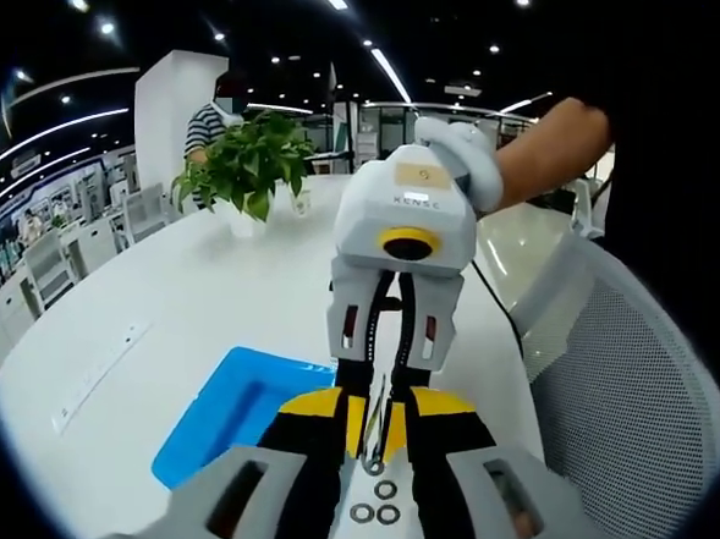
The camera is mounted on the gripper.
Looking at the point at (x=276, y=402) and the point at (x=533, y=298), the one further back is the point at (x=533, y=298).
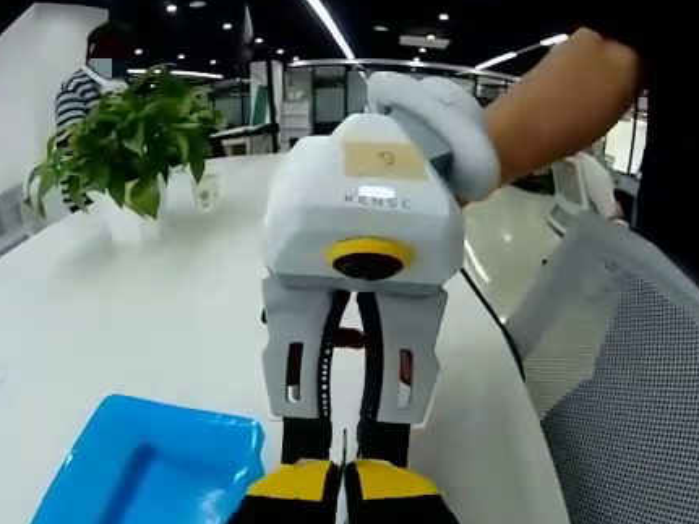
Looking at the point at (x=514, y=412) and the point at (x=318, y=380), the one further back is the point at (x=514, y=412).
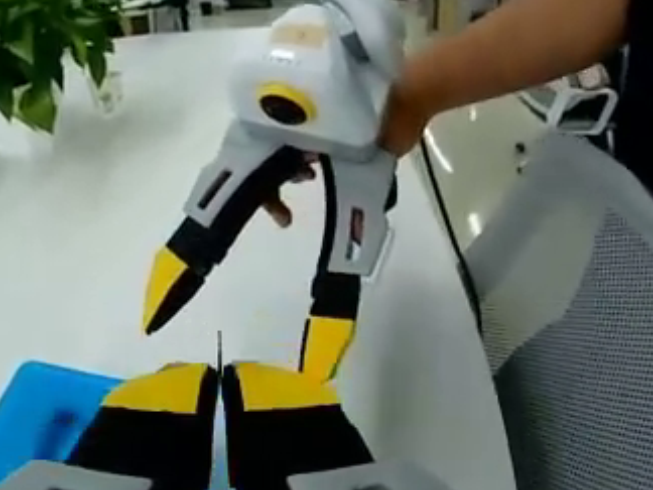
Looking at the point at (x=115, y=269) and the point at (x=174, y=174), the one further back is the point at (x=174, y=174).
